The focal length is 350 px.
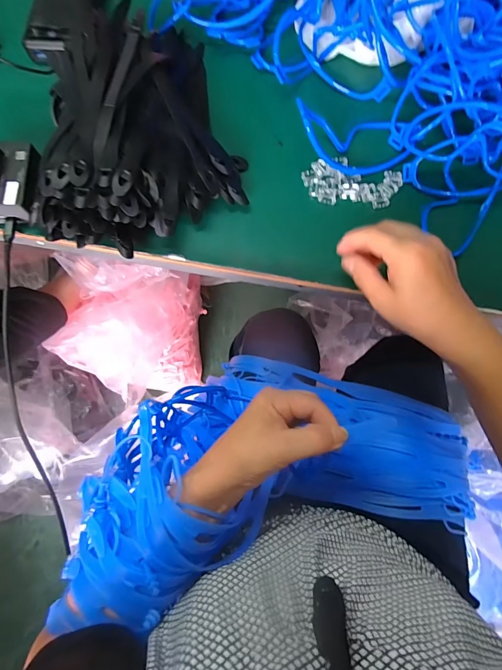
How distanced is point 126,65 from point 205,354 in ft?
2.729

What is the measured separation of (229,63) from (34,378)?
2.719 feet

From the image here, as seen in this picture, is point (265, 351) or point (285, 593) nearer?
point (285, 593)

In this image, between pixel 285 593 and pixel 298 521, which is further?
pixel 298 521

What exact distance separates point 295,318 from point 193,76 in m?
0.340

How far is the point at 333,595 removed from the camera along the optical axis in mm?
258

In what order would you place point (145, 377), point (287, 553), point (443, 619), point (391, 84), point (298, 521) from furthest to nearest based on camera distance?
1. point (145, 377)
2. point (391, 84)
3. point (298, 521)
4. point (287, 553)
5. point (443, 619)

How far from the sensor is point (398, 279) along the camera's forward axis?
0.911 feet

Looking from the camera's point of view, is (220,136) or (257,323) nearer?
(220,136)

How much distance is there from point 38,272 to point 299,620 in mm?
1096

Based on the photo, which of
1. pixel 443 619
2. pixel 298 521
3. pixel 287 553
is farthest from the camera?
pixel 298 521

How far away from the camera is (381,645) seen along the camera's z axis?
23.6 cm

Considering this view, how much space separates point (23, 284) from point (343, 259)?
3.381ft

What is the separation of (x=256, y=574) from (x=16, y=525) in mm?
959

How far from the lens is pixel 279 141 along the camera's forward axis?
406mm

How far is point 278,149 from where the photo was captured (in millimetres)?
403

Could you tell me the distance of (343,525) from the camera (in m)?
0.371

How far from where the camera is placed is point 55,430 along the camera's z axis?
0.839 metres

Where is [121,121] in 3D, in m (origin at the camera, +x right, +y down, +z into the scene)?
(-0.121, -0.199, 0.329)

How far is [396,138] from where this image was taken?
404 millimetres

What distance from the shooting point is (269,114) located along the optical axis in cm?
41.5

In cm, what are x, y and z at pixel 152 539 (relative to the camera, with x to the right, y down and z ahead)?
(-7.8, 16.1, 27.9)

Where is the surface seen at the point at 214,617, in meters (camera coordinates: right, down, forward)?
(-0.027, 0.205, 0.257)
